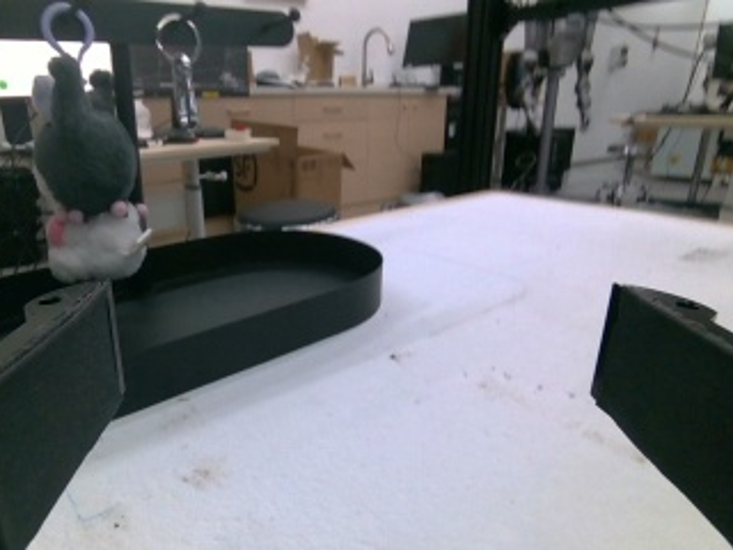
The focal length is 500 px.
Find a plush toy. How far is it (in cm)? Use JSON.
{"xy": [85, 161], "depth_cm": 27.9}
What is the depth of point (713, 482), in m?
0.069
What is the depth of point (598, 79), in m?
4.196
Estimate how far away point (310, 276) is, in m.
0.398
